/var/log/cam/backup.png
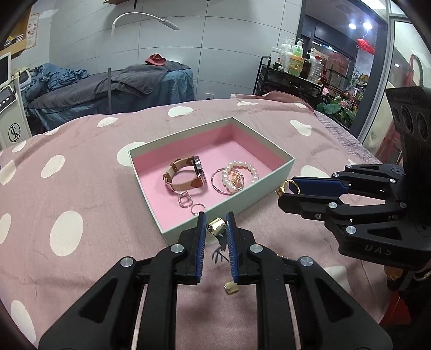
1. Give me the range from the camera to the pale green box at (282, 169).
20.7 centimetres.
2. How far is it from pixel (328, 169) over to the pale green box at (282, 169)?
Just about 15.8 centimetres.
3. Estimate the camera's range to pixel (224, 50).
105.2 centimetres, roughly.
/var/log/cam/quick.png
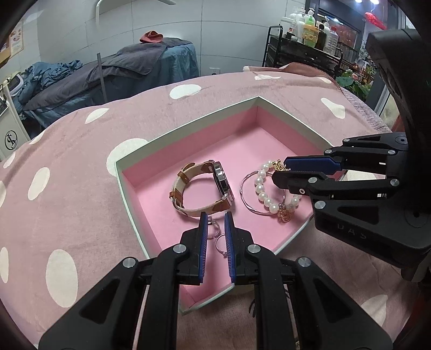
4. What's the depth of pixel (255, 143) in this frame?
Pixel (255, 143) sits about 21.5 centimetres away.
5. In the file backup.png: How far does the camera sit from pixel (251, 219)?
20.3 centimetres.
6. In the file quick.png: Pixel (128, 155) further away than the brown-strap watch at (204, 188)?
No.
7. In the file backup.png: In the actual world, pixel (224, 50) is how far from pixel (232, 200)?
I get 134.4 centimetres.
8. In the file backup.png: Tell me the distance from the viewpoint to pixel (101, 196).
Estimated at 19.9 centimetres.
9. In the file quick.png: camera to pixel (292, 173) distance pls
Depth: 12.6 centimetres.
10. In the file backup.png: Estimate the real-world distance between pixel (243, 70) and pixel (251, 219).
Close to 131.7 centimetres.
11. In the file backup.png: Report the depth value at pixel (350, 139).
I'd estimate 43.7 centimetres.
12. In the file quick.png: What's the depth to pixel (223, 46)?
That's 97.8 centimetres.
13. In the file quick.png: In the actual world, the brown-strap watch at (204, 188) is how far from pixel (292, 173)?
About 9.3 centimetres apart.
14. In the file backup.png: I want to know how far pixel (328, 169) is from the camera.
Estimated at 27.7 centimetres.
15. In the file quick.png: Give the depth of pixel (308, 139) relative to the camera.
16.8 centimetres.
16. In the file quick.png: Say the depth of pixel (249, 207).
16.2 centimetres.
